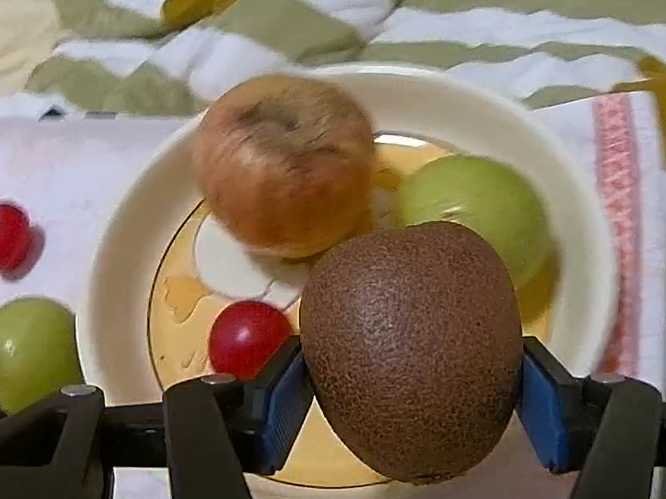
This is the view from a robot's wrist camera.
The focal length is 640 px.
For someone facing the lens head-on, which arm, left or right, could reach the green apple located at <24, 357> without crossing their body?
right
Suppose a sheet of paper hides the photo's left half. Would most of the green apple be hidden?
yes
Suppose a hand passes sideways just in front of the lens, blocking the small red tomato located at <5, 229> later than the brown kiwi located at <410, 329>. From which side, left or right, did it enter?
right
From the camera's view, which of the two is not the rightmost: the small red tomato located at <5, 229> or the brown kiwi?
the small red tomato
If an editor dragged the two together until they overlapped, respecting occlusion by depth, which of the brown kiwi or the small red tomato located at <5, 229> would get covered?
the small red tomato
Cropping away the upper part of the picture bit by bit, which of the green apple or the small red tomato located at <5, 229> is the last to remain?
the green apple
